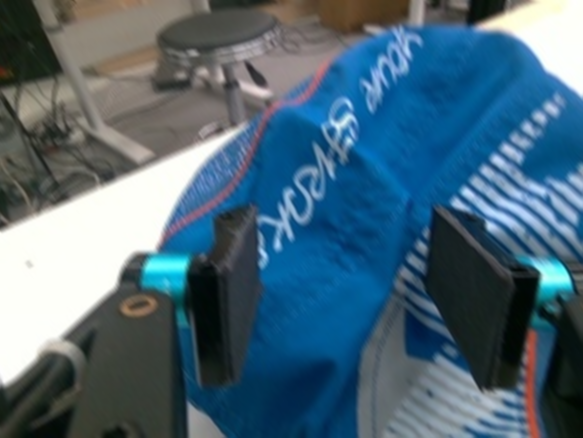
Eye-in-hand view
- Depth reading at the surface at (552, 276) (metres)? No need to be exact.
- 0.07 meters
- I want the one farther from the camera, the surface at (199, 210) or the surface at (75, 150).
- the surface at (75, 150)
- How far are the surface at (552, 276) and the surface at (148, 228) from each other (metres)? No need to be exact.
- 0.18 meters
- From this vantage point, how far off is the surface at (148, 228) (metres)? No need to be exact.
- 0.21 meters
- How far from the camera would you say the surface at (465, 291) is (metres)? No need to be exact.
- 0.08 meters
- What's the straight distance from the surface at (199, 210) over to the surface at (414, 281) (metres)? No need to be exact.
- 0.07 meters
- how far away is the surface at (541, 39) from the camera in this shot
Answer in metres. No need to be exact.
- 0.37 meters
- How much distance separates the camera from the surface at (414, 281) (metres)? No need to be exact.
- 0.10 meters
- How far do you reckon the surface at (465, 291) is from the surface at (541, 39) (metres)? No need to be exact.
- 0.40 meters
